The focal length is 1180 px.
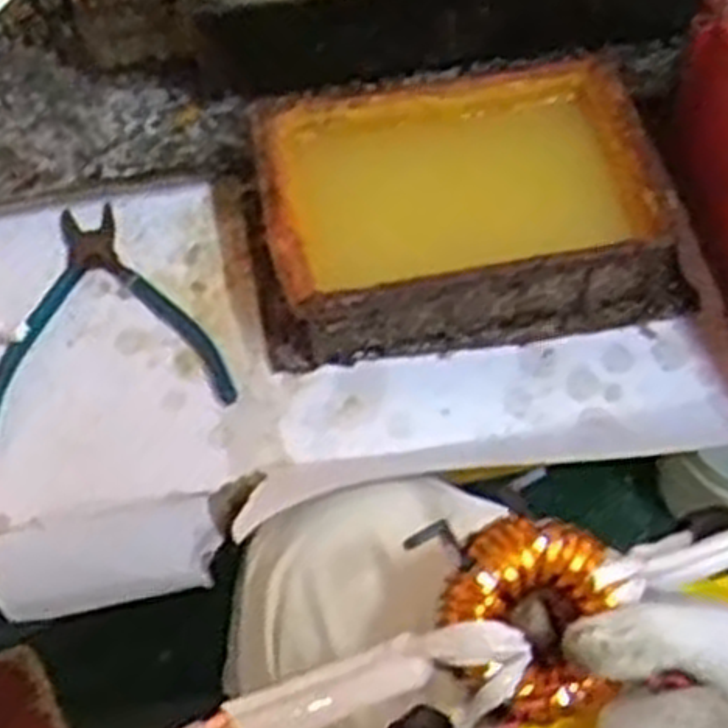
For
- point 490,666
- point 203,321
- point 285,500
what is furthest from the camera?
point 203,321

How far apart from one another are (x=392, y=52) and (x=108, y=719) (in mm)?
954

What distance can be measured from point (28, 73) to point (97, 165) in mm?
90

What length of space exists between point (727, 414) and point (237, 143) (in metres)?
0.328

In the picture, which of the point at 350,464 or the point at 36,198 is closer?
the point at 350,464

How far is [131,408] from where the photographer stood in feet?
2.091

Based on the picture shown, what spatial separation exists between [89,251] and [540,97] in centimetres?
27.0

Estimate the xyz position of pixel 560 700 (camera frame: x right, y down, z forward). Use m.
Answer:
(0.076, 0.131, 0.452)

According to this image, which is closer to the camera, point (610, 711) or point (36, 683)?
point (610, 711)

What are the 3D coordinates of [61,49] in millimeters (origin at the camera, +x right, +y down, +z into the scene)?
(-186, -196, 762)

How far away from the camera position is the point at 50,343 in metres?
0.663

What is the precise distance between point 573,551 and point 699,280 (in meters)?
0.247

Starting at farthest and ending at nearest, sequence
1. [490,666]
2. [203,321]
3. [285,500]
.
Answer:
[203,321] > [285,500] > [490,666]

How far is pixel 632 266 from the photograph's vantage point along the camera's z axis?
2.010 ft

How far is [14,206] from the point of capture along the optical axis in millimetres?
695

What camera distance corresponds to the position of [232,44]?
685 mm

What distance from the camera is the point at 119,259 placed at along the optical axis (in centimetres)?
68.1

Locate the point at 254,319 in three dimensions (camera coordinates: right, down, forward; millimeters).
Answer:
(-59, -24, 654)

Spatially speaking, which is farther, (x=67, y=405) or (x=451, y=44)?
(x=451, y=44)

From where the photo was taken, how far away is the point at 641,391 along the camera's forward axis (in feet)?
2.073

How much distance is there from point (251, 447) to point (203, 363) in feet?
0.192

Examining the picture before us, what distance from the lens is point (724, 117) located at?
63.0 cm

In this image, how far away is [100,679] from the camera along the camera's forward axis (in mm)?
1405
